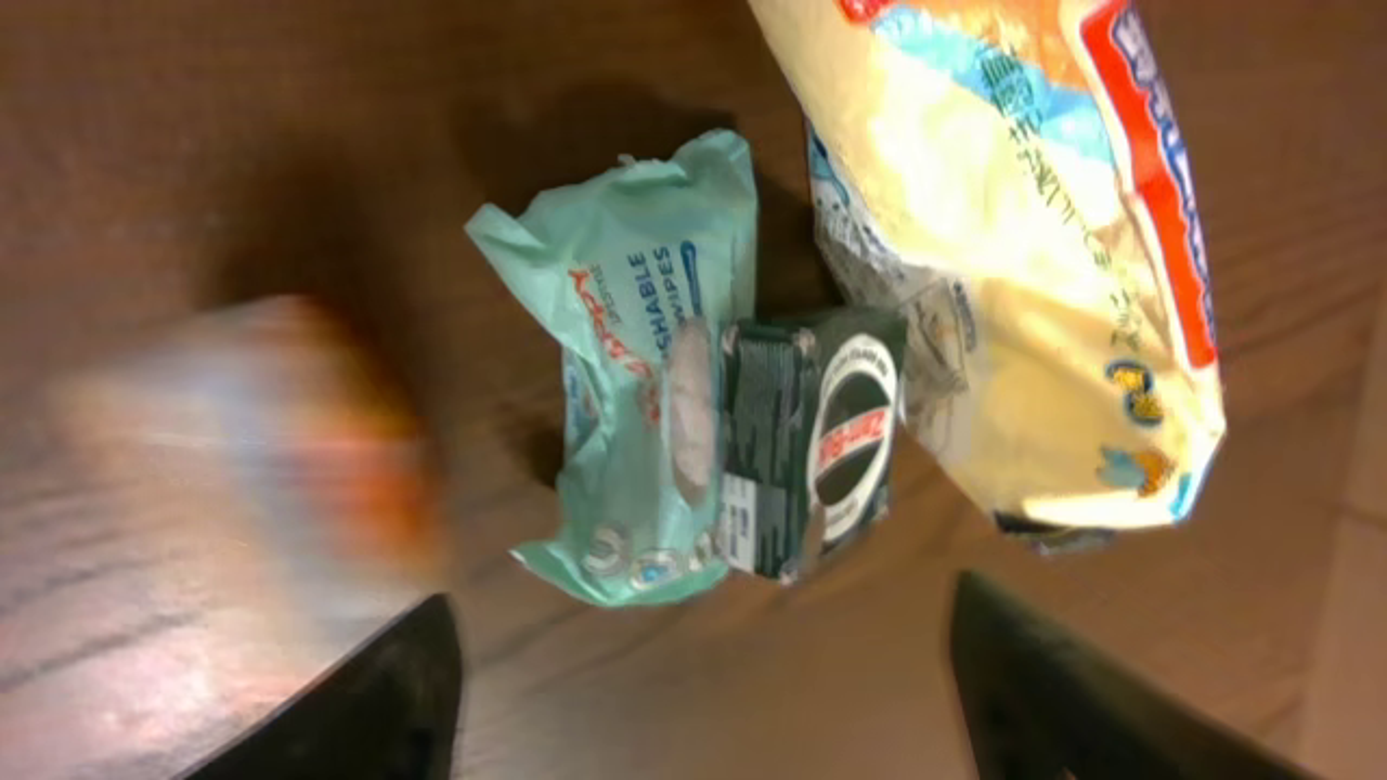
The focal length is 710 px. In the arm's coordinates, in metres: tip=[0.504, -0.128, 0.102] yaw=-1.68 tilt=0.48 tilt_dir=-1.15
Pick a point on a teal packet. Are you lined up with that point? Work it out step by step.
Teal packet: pixel (623, 258)
Going straight down, the gripper lands at: (526, 446)
Offset right in the image: about 0.019 m
Offset up in the image: about 0.050 m
Image right, in the arm's axes = (cos(yaw), sin(yaw)) = (cos(-1.68), sin(-1.68)) = (-0.109, -0.994)
Image up, in the arm's axes = (-sin(yaw), cos(yaw)) = (0.994, -0.109)
Move = offset right * image right + offset up * image up = 0.019 * (-0.109, -0.994) + 0.050 * (0.994, -0.109) = (0.048, -0.024) m
Target = tip + move = (0.504, -0.128) + (0.048, -0.024) = (0.552, -0.152) m
Distance to move = sqrt(0.048^2 + (-0.024)^2) = 0.054 m
Lined up (within 0.02 m)? 0.054 >= 0.02, so no
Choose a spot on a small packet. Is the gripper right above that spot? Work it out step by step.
Small packet: pixel (811, 369)
Going straight down, the gripper lands at: (526, 446)
Offset right in the image: about 0.058 m
Offset up in the image: about 0.025 m
Image right, in the arm's axes = (cos(yaw), sin(yaw)) = (cos(-1.68), sin(-1.68)) = (-0.109, -0.994)
Image up, in the arm's axes = (-sin(yaw), cos(yaw)) = (0.994, -0.109)
Move = offset right * image right + offset up * image up = 0.058 * (-0.109, -0.994) + 0.025 * (0.994, -0.109) = (0.019, -0.060) m
Target = tip + move = (0.504, -0.128) + (0.019, -0.060) = (0.523, -0.188) m
Distance to move = sqrt(0.019^2 + (-0.060)^2) = 0.063 m
Lined up (within 0.02 m)? 0.063 >= 0.02, so no
